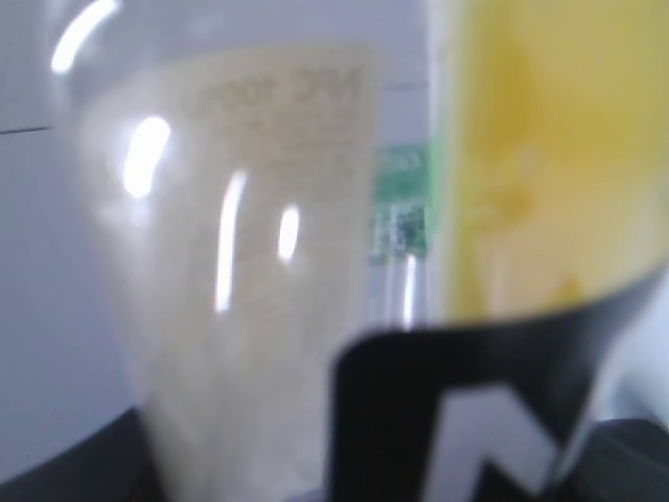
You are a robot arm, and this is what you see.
(1) For this image, determine the depth of pixel (136, 457).
(a) 7.1 cm
(b) 10.7 cm
(c) 16.2 cm
(d) 24.4 cm
Solution: (a)
(2) I want to know how far pixel (109, 452) is from the camera.
(a) 1.8 cm
(b) 7.2 cm
(c) 14.4 cm
(d) 3.6 cm
Solution: (b)
(3) Estimate depth: pixel (592, 478).
(a) 3.0 cm
(b) 6.5 cm
(c) 0.7 cm
(d) 1.4 cm
Solution: (b)
(4) Distance between pixel (109, 452) and pixel (608, 486) please
(a) 2.4 cm
(b) 6.6 cm
(c) 4.0 cm
Solution: (b)
(5) What's the distance between pixel (563, 476) and pixel (592, 478)?
Solution: 0.3 cm.
